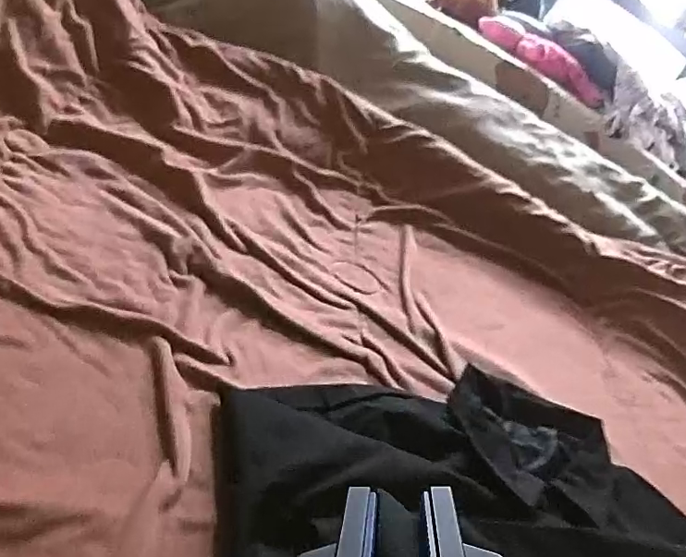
- Tell me the distance between the camera and point (204, 34). (Unit: centimetres)
- About 90 centimeters.
- distance from camera to point (423, 239) (centimetres)?
- About 76 centimeters.
- Can you see a rust sheet?
- Yes.
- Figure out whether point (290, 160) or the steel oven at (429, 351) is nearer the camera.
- Not found.
